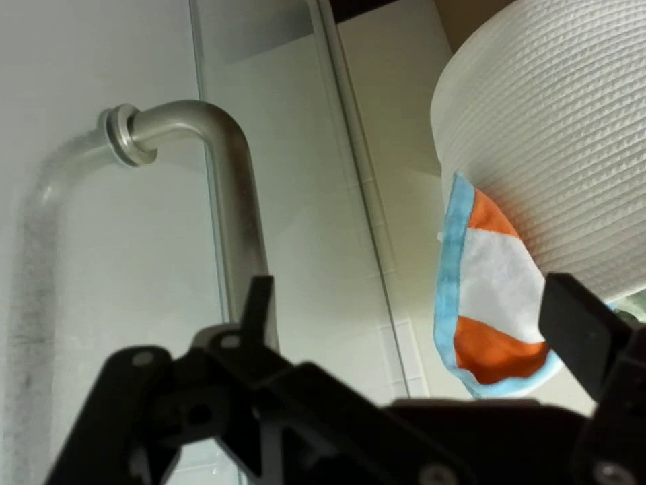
Tell me the distance from the camera to the handle at pixel (233, 202).
Around 8.5 inches
Tell me the distance from the camera to the white basket at pixel (598, 122).
Around 17.0 inches
Tell me the distance from the camera to point (564, 47).
Around 18.0 inches
Tell me the distance from the camera to point (622, 262).
Around 16.2 inches
Tell me the distance from the camera to point (610, 329).
Around 5.0 inches
